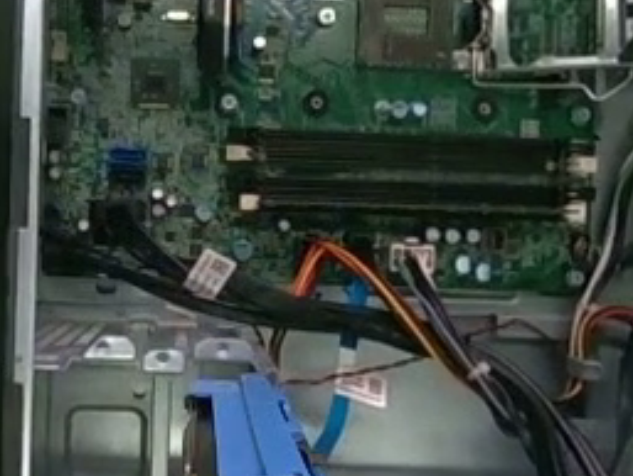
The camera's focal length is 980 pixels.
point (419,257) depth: 41.7 centimetres
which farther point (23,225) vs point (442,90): point (442,90)
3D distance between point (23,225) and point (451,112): 22.8 centimetres
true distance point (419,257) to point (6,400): 20.0 centimetres
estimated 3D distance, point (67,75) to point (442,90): 16.5 centimetres
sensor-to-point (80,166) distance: 41.9 centimetres
